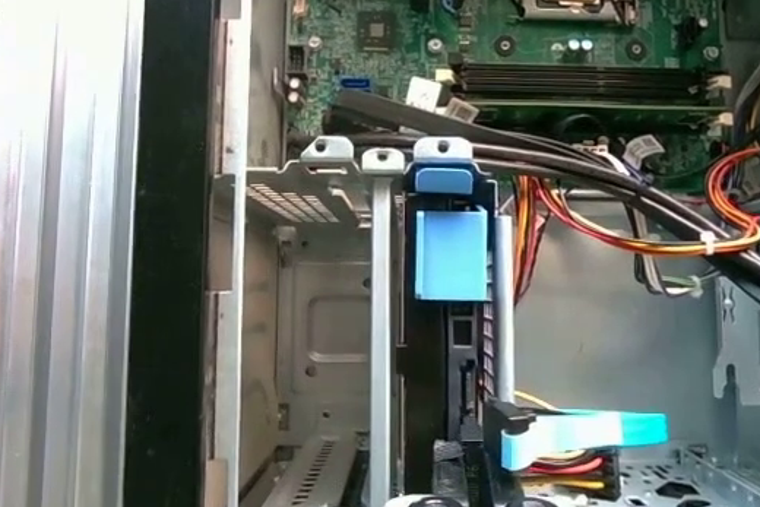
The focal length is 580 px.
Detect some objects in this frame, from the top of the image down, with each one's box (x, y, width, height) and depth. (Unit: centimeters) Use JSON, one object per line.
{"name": "blue plastic latch", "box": [415, 165, 60, 31], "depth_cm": 16.8}
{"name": "blue plastic latch", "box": [415, 210, 73, 91], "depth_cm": 17.0}
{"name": "blue plastic latch", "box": [501, 411, 167, 59], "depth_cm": 13.9}

